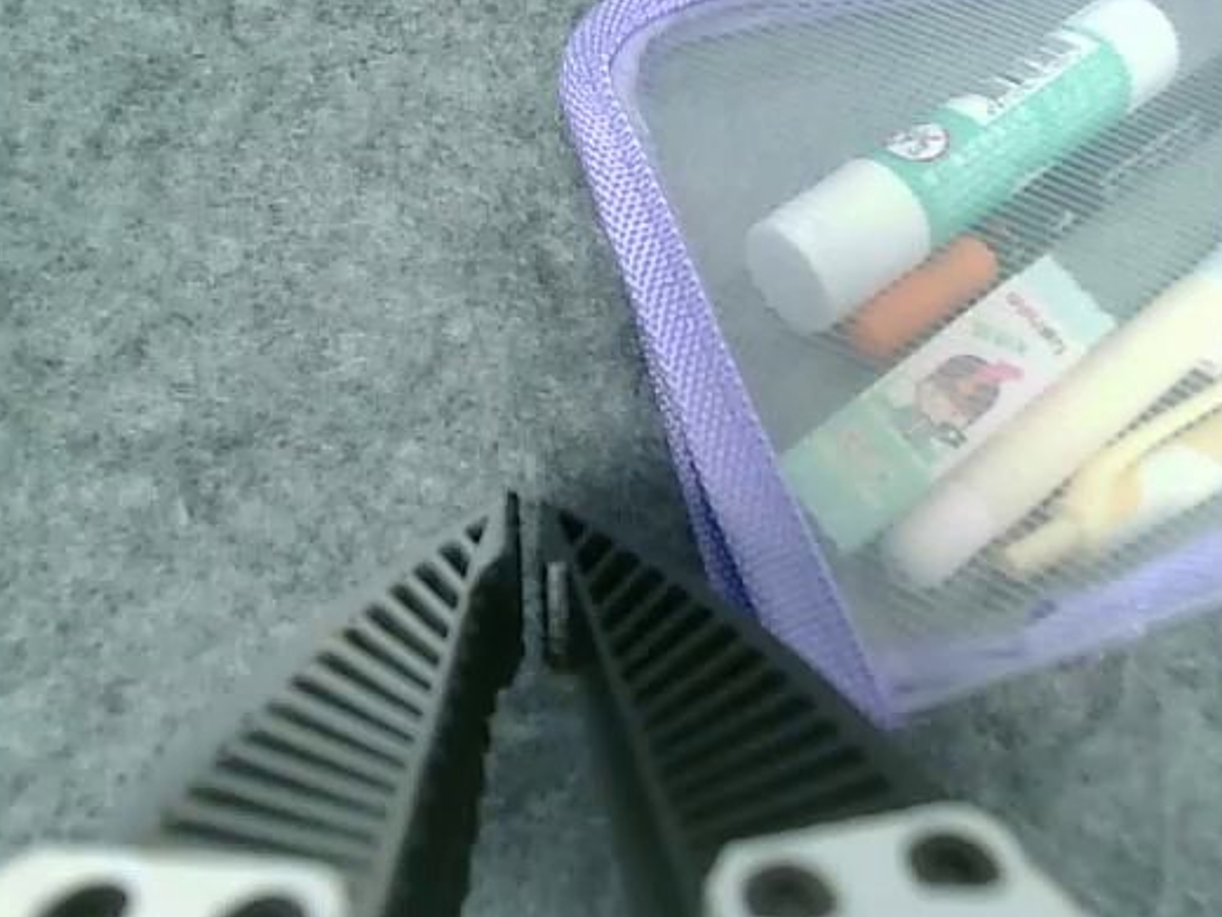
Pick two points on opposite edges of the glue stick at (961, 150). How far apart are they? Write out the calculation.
Physical span ≈ 2.0 cm
Endpoints: (933, 110), (997, 203)
Span in pixels = sqrt((997 - 933)^2 + (203 - 110)^2) = 113 px
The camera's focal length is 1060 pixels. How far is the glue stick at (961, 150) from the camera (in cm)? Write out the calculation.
Distance = focal length * physical span / span in pixels = 1060 * 2.0 / 113 = 18.8 cm
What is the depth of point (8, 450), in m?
0.156
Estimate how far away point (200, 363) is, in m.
0.163
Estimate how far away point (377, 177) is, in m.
0.177
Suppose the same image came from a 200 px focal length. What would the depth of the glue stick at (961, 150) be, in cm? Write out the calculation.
Distance = focal length * physical span / span in pixels = 200 * 2.0 / 113 = 3.5 cm
